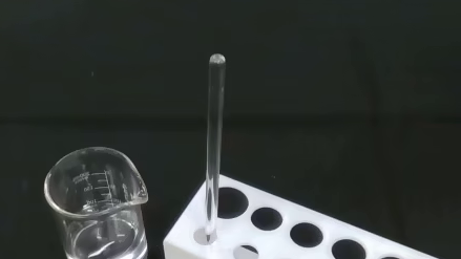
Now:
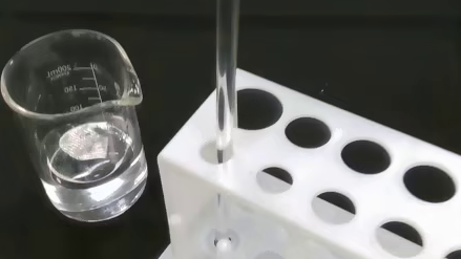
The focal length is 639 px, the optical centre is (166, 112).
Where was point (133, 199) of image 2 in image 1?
out of view
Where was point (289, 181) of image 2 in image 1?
[256, 255]
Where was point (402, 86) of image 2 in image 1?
[333, 171]
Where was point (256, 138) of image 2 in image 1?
[232, 224]
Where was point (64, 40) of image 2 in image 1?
[87, 153]
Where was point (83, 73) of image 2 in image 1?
[98, 177]
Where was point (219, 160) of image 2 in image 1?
[208, 242]
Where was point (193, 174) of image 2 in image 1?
[190, 253]
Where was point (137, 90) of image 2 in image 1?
[144, 193]
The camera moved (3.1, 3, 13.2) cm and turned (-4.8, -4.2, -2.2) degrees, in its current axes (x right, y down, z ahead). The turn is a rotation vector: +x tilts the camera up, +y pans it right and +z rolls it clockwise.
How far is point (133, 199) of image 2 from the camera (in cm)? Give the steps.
Match in image 1: out of view, so can't triangulate
Depth by eye ≈ 38.9 cm
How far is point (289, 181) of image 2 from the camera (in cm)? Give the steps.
Match in image 1: (256, 255)
Lens distortion: small
Without the rotation = (256, 255) rotated by (4.8, 4.2, 2.2) degrees = (298, 205)
Shift in y = 205 − 181 = 24 px
Pixels from centre = 205 − 112 = 93 px
Depth = (focal length × move down − pixels from centre × move ahead) ÷ shift = (639 × 3 − 93 × 13.2) ÷ 24 = (1917 − 1227.6) ÷ 24 = 689.4 ÷ 24 = 28.7 cm
